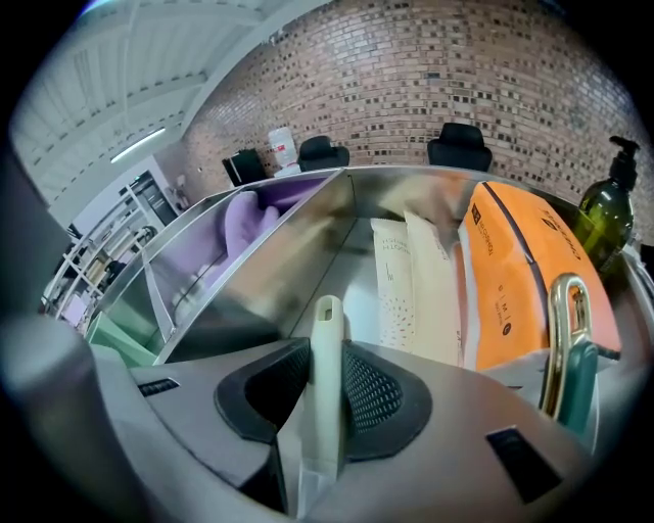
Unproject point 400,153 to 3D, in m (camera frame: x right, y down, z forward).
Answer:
(0.972, -1.346, 1.502)

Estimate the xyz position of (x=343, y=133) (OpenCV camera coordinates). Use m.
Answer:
(0.320, -1.744, 1.663)

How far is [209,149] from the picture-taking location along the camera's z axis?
343.4 centimetres

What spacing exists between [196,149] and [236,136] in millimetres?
2702

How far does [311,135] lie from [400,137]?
49.80 inches

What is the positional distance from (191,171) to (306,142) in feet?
22.31

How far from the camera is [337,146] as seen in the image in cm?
123.7

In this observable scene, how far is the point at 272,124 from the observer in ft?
6.97

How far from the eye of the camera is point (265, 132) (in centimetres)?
231.2

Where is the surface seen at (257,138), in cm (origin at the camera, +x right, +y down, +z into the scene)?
(-127.5, -257.6, 248.7)

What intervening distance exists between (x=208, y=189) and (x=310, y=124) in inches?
215.79

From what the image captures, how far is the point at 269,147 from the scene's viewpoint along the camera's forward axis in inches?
100.03

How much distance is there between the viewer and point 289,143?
1.94 m

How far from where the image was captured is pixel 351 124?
153.8 cm

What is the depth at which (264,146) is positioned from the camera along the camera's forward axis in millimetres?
2569

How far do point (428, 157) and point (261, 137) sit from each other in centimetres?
296.7

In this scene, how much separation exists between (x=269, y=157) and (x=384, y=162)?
2.31 meters

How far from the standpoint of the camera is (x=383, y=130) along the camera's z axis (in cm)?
140.5
